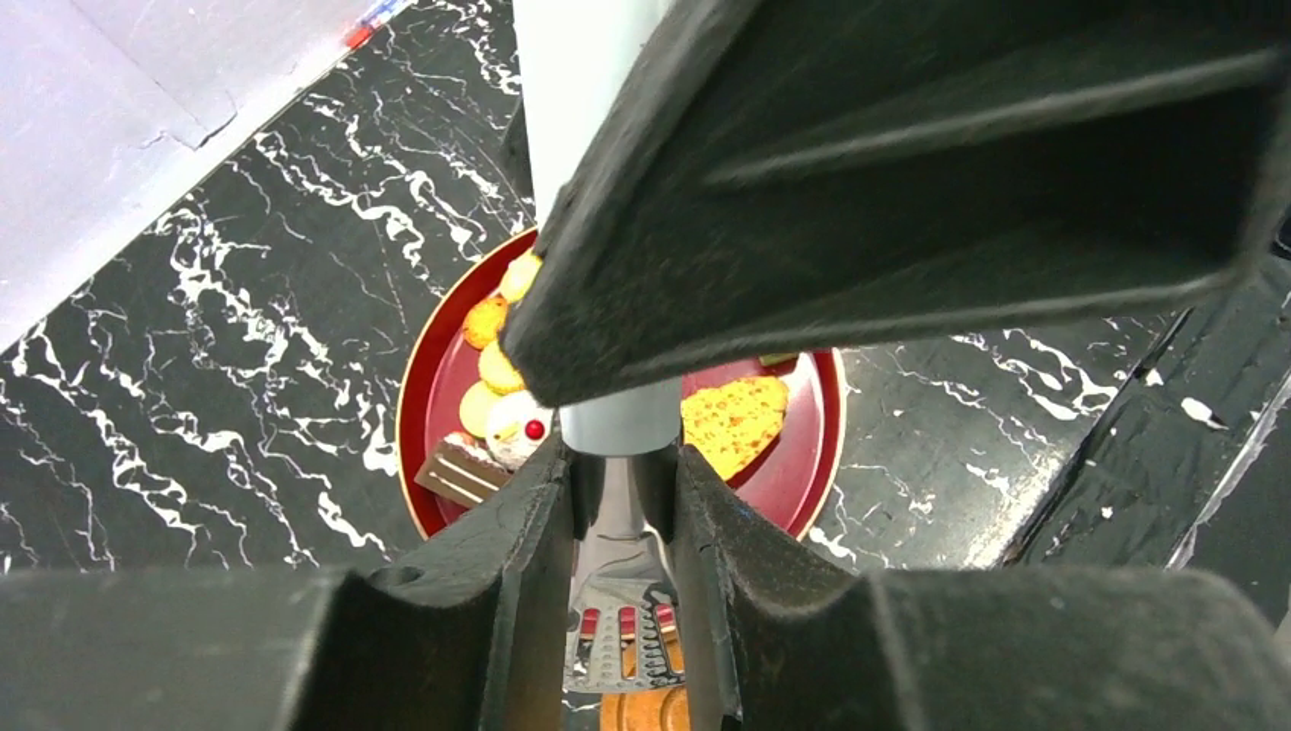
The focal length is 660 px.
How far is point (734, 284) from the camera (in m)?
0.076
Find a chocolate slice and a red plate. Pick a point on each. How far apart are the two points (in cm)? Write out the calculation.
Chocolate slice: at (459, 472), depth ≈ 42.1 cm
Red plate: at (781, 486), depth ≈ 42.0 cm
Offset across the image ≈ 20.6 cm
Depth offset = 42.1 − 42.0 = 0.1 cm
Straight-line distance = √(offset across the image² + depth offset²) = √(20.6² + 0.1²) = 20.6 cm
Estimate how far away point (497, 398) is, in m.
0.459
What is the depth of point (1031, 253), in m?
0.075
